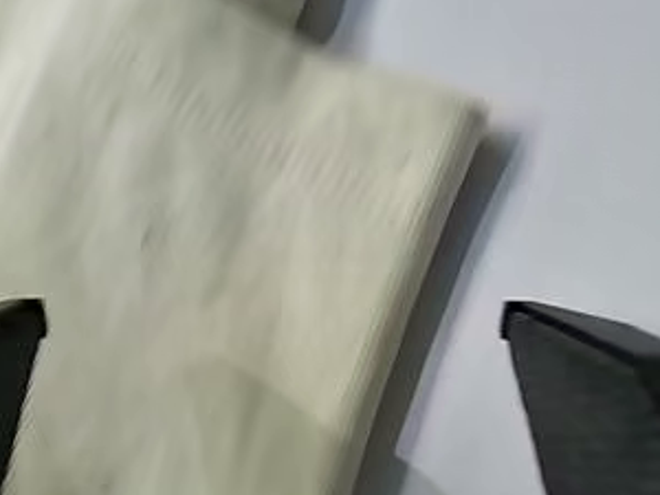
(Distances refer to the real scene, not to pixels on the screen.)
Between pixel [520, 34] and pixel [553, 408], what's the distance? Use a full sentence.

Measured in 3D, the distance from pixel [520, 34] to pixel [553, 408] is 2.6 inches.

Between pixel [630, 403] and pixel [150, 18], what's the distance? Use a full sentence.

Measured in 3D, the distance from pixel [630, 403] to pixel [150, 18] is 4.6 inches.

Between pixel [170, 317] and pixel [185, 161], what's the distance? Use a full sentence.

Measured in 3D, the distance from pixel [170, 317] to pixel [185, 161] is 1.2 inches.

Find the distance between pixel [150, 18] and the camera. Use a full sentence.

From the viewpoint of this photo, pixel [150, 18] is 5.5 inches away.

6 inches: is pixel [520, 34] farther than that from the camera?

Nope.

i need the depth for pixel [432, 377]
Tell me briefly.

The distance between the lens and pixel [432, 377] is 4.4 inches.

Find the distance between pixel [185, 161] and the camera. Tell me briefly.

The image puts pixel [185, 161] at a depth of 5.2 inches.

Okay, pixel [553, 408] versus pixel [170, 317]: which one's closer to the camera? Use a full sentence.

Comparing pixel [553, 408] and pixel [170, 317], the smaller distance from the camera belongs to pixel [553, 408].

